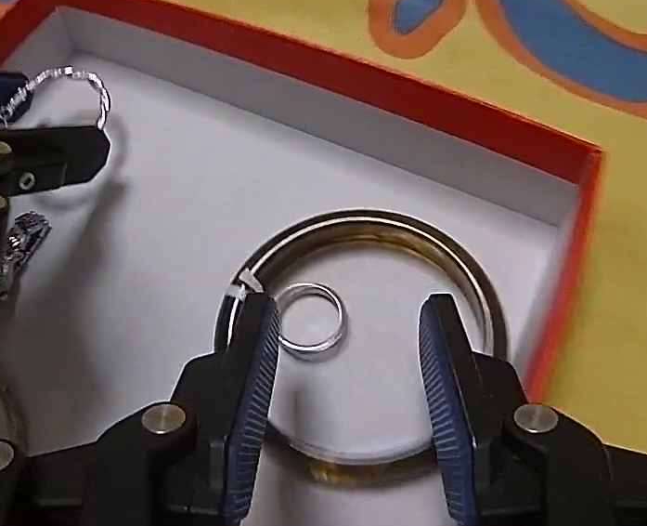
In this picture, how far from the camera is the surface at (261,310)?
The depth is 11.4 centimetres.
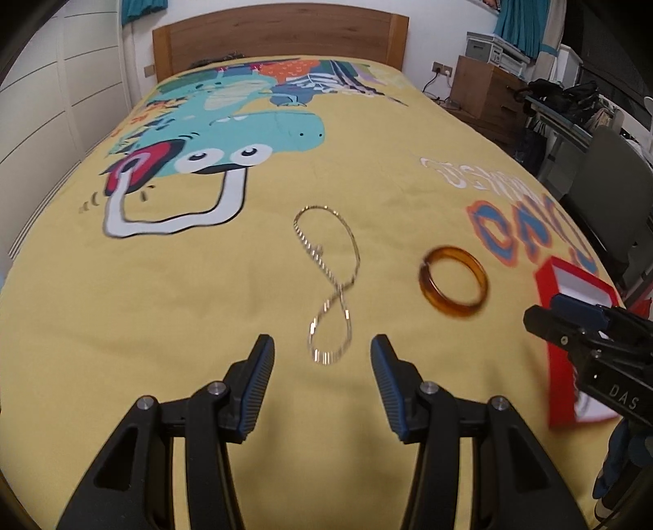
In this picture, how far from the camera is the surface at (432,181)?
The depth is 33.1 centimetres.
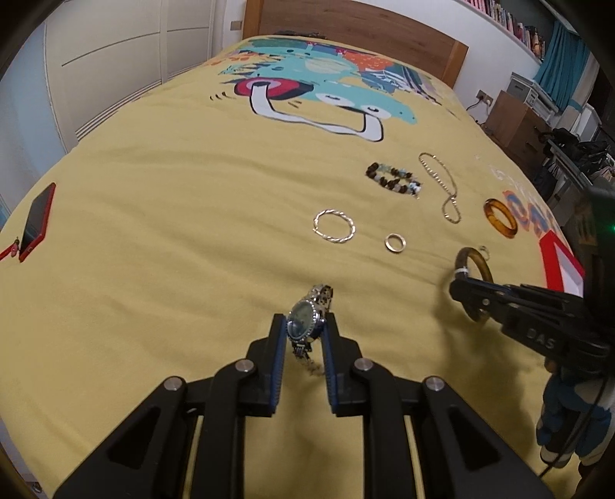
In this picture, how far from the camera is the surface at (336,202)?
The depth is 23.7 centimetres.
